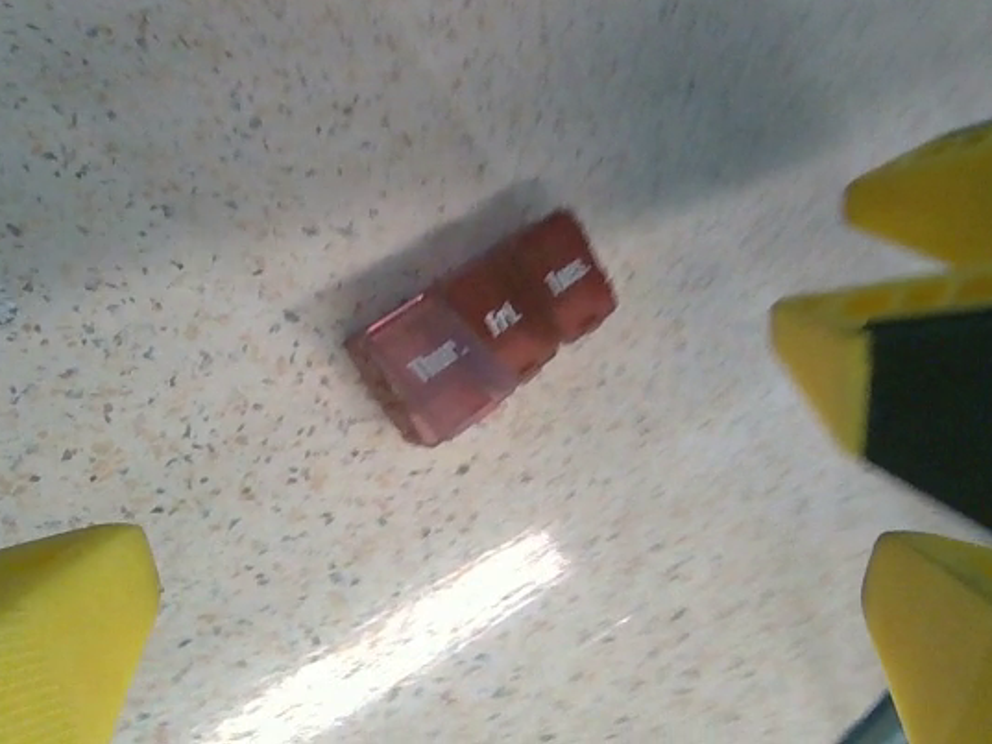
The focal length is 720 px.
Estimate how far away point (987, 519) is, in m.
0.15
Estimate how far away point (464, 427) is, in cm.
19.8
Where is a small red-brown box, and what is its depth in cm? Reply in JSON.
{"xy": [553, 253], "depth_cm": 23.2}
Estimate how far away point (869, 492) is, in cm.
33.2
